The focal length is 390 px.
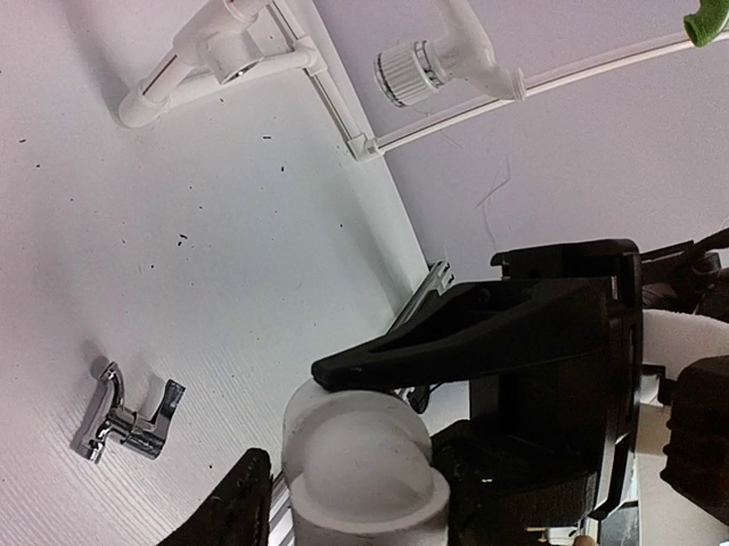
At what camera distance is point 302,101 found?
560 millimetres

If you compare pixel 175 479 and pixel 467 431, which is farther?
pixel 175 479

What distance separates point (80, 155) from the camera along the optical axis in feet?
0.869

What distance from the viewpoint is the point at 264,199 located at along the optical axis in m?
0.449

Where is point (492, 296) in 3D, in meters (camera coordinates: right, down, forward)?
(0.048, 0.010, 0.128)

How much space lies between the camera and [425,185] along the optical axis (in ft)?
2.514

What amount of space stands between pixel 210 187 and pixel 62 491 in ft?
1.040

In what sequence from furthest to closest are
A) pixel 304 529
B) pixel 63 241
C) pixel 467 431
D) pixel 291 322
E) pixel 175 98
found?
pixel 291 322, pixel 175 98, pixel 63 241, pixel 467 431, pixel 304 529

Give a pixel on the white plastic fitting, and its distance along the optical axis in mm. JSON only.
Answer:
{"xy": [359, 449], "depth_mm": 72}

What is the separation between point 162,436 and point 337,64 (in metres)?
0.688

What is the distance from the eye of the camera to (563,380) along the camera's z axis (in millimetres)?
110

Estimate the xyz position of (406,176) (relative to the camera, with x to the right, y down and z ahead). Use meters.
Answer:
(0.105, -0.182, 0.774)

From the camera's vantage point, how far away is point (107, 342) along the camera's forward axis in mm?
259

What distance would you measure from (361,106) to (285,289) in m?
0.473

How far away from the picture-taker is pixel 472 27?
0.179 metres

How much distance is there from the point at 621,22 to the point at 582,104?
0.178 meters

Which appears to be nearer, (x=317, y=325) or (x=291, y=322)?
(x=291, y=322)

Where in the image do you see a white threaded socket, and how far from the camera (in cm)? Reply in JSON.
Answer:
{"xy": [401, 72], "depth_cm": 20.3}

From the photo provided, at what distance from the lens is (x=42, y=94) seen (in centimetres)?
23.6
